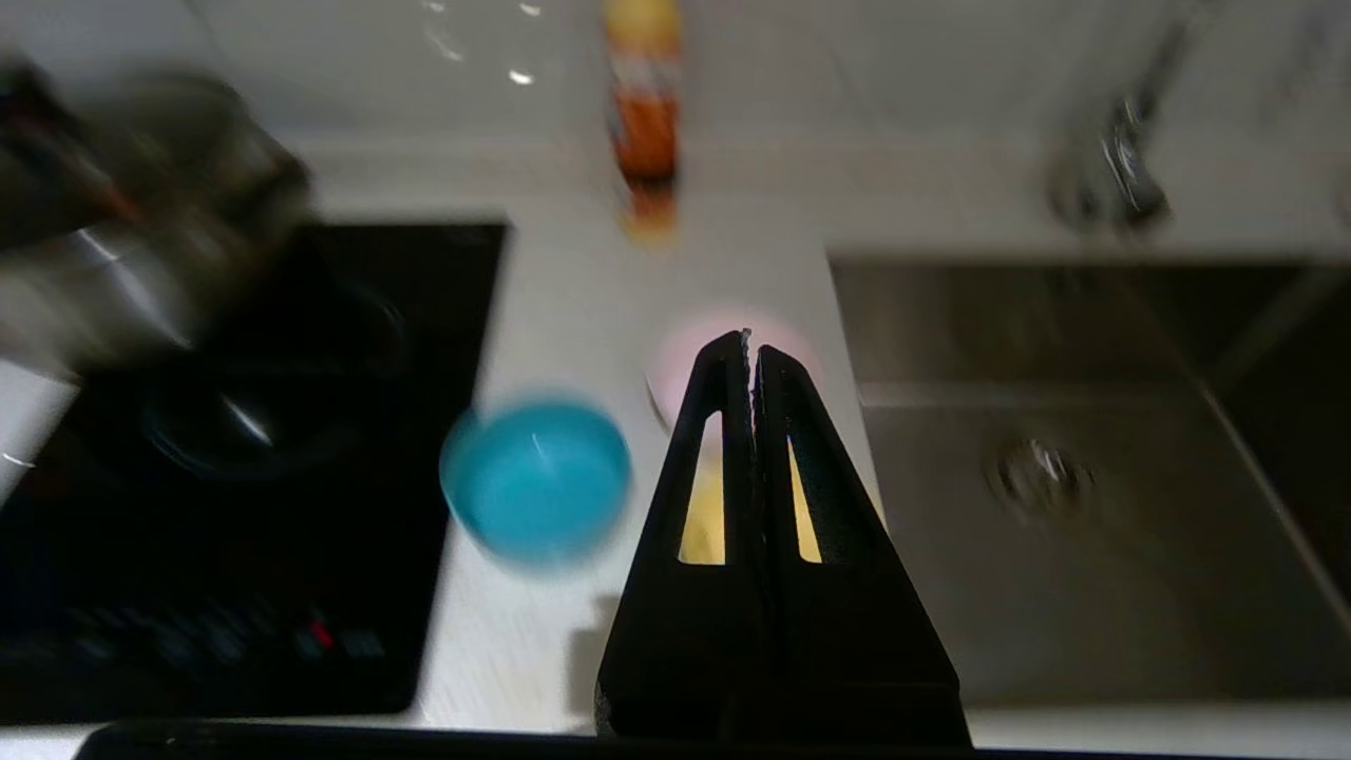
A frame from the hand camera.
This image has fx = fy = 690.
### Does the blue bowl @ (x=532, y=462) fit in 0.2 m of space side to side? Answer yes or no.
Yes.

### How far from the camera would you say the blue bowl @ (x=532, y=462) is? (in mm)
469 mm, roughly.

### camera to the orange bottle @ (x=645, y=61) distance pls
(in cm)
Maybe 49.5 cm.

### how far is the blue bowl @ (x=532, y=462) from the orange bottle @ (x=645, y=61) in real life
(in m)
Roughly 0.299 m.

